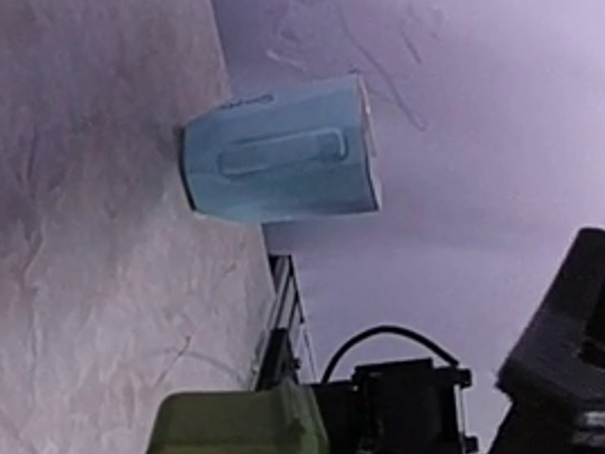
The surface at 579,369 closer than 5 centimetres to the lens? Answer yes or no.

No.

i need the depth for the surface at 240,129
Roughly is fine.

About 46 centimetres.

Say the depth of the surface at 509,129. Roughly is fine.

About 71 centimetres.

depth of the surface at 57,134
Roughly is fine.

About 31 centimetres.

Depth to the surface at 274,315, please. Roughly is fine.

About 68 centimetres.

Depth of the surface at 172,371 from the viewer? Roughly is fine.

About 41 centimetres.

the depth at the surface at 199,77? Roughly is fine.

About 54 centimetres.

